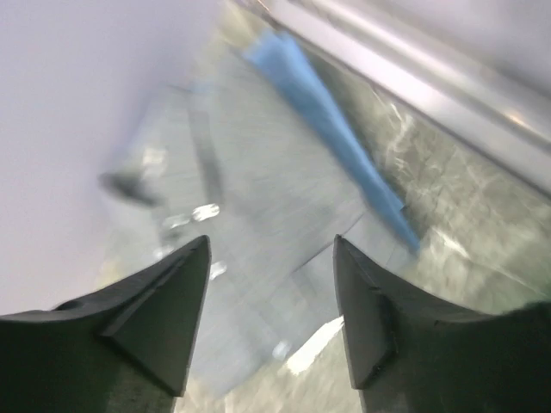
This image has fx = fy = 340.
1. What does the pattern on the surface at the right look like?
Mottled, with lighter and darker patches
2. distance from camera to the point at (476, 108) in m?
About 0.227 m from the camera.
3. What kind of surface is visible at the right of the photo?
It is a mottled, greyish-beige surface that looks like stone or a speckled floor.
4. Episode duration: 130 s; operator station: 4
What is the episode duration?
130 s
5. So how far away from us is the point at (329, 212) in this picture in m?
It's 0.238 m away.
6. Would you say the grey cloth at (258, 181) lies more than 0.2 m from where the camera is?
yes
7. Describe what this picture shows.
A blurry view past two dark gripper fingers shows a grey, fabric-like item with a blue strip along one side, lying on a mottled surface between pale, smooth shapes.
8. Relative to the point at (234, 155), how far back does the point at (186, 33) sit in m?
Around 0.069 m deeper.
